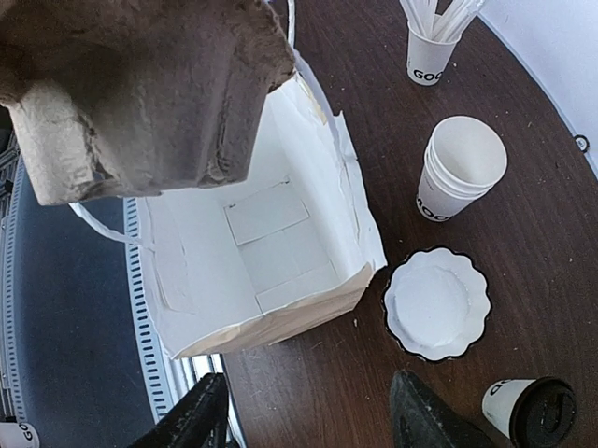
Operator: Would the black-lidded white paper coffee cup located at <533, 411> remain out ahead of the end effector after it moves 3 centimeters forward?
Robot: yes
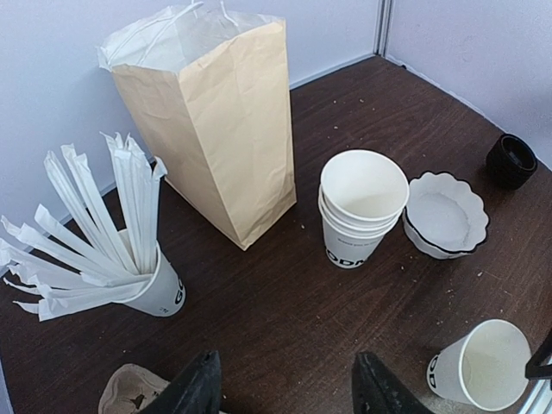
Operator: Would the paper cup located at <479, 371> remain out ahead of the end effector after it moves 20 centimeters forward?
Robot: no
